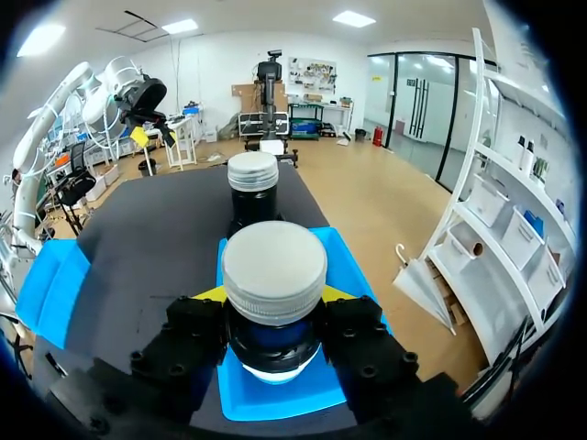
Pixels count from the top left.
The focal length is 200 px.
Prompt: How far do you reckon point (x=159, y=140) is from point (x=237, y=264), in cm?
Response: Approximately 426.3 cm.

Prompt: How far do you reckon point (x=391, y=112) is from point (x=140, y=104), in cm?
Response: Approximately 427.3 cm.

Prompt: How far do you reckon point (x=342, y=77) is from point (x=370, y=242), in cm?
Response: Approximately 396.3 cm.

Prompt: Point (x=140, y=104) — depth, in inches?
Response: Approximately 11.2 in.

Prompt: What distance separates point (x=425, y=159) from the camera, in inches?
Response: Approximately 104.8 in.

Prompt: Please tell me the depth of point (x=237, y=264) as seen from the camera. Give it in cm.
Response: Approximately 7.2 cm.

